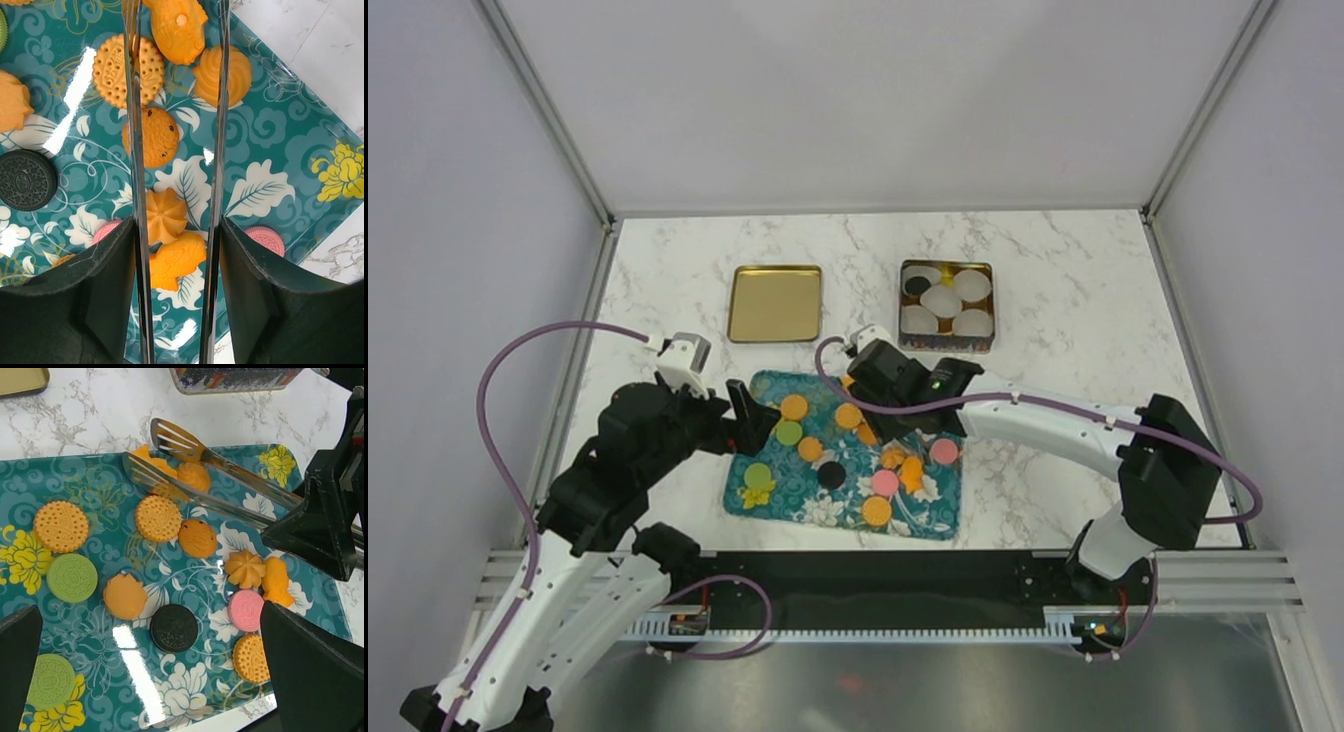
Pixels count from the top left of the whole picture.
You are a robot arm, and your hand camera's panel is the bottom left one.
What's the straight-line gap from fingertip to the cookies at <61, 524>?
From the end effector fingertips to the cookies at <61, 524> it is 8.6 inches.
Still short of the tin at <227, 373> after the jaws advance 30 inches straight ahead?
No.
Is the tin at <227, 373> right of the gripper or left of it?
For alignment with the tin at <227, 373>, the direction of travel is right.
